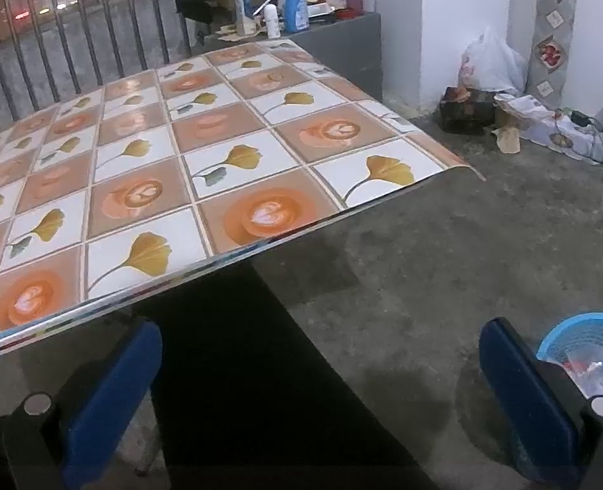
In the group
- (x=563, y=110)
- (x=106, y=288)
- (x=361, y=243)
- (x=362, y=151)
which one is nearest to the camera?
(x=106, y=288)

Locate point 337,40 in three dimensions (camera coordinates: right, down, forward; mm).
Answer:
(111, -655, 1146)

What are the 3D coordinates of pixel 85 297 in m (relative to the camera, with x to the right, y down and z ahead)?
(-0.136, 0.035, 0.222)

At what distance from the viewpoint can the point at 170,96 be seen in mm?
503

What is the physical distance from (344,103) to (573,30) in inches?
52.09

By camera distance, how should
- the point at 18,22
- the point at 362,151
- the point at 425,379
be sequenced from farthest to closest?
the point at 18,22 > the point at 425,379 > the point at 362,151

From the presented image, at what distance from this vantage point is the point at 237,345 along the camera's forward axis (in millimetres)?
284

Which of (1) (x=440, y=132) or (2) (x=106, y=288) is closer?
(2) (x=106, y=288)

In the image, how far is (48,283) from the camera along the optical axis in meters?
0.23

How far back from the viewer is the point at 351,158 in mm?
305

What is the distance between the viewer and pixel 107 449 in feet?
0.24

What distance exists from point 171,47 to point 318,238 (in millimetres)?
2052

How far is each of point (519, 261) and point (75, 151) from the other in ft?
2.67

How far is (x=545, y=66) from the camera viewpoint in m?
1.12

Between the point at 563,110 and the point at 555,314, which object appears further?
the point at 563,110

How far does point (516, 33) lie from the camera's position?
131.4 cm

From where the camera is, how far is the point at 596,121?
1077mm

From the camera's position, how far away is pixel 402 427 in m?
0.53

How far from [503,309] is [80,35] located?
2.53 meters

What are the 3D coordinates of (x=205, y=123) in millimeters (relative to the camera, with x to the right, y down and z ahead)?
(-106, -132, 408)

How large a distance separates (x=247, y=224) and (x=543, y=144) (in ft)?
4.00

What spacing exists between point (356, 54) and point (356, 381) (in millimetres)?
1085

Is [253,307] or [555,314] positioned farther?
[555,314]
